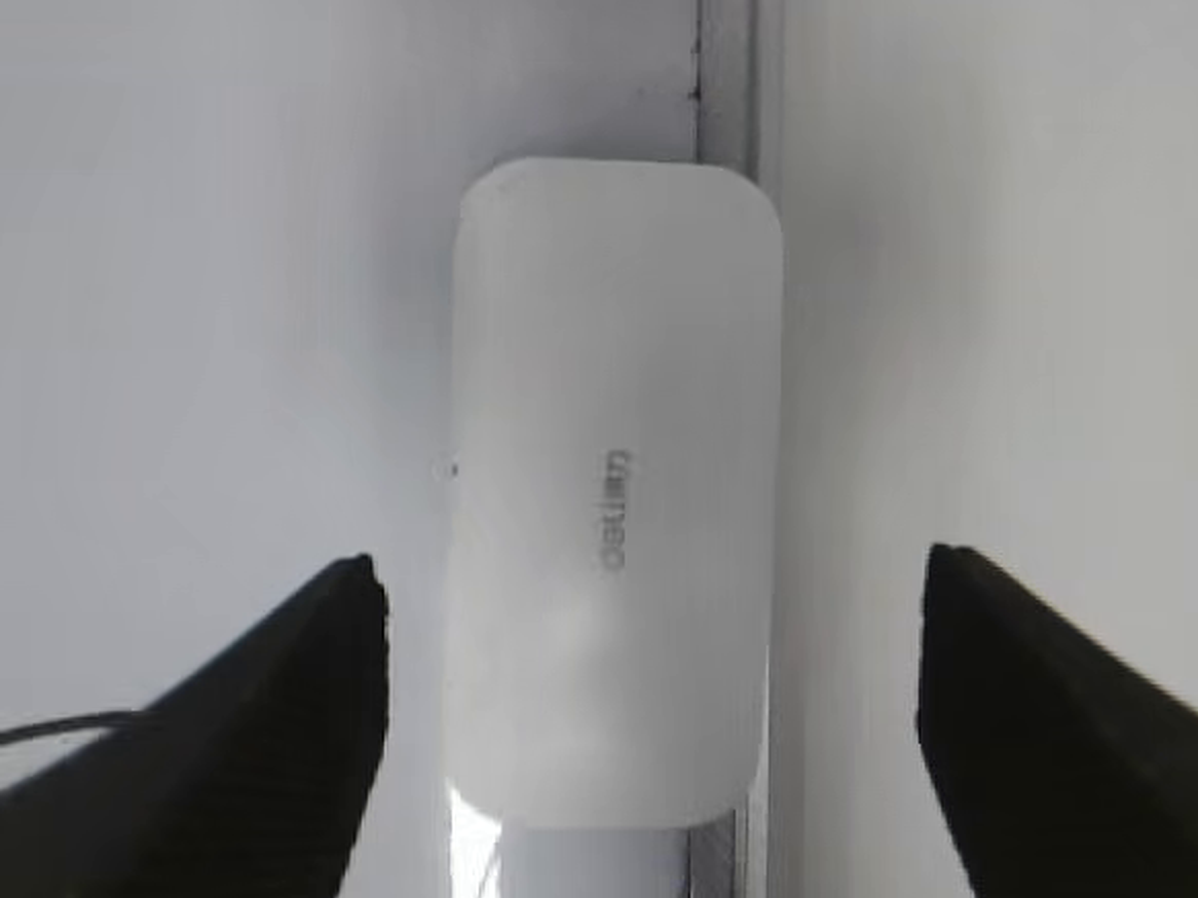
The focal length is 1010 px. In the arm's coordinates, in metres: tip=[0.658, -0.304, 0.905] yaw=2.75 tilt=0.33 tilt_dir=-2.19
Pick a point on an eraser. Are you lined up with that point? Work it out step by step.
Eraser: at (613, 518)
Going straight down, the gripper lands at: (614, 499)
Gap right in the picture ~ 0.000 m
Gap up in the picture ~ -0.004 m
Picture right, in the arm's axes = (cos(yaw), sin(yaw)) = (cos(2.75), sin(2.75)) = (-0.924, 0.382)
Picture up, in the arm's axes = (-sin(yaw), cos(yaw)) = (-0.382, -0.924)
Move = gap right * picture right + gap up * picture up = 0.000 * (-0.924, 0.382) + (-0.004) * (-0.382, -0.924) = (0.002, 0.004) m
Target = tip + move = (0.658, -0.304) + (0.002, 0.004) = (0.660, -0.300) m
Length of the move = sqrt(0.002**2 + 0.004**2) = 0.004 m
Lined up (within 0.02 m)? 0.004 < 0.02, so yes
